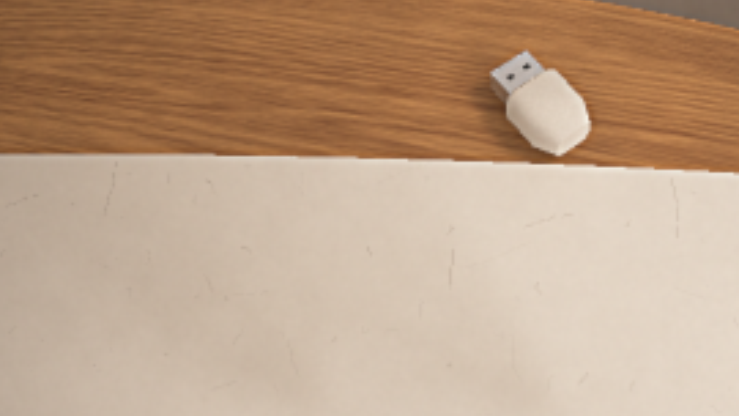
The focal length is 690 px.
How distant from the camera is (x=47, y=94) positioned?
0.207 meters

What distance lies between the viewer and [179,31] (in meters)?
0.207

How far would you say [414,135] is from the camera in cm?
17.8

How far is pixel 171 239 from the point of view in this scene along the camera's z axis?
0.582 feet

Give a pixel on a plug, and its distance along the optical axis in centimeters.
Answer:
[540, 105], 16.1 centimeters

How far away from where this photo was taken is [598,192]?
162 mm

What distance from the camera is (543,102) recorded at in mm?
161

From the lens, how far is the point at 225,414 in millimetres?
157
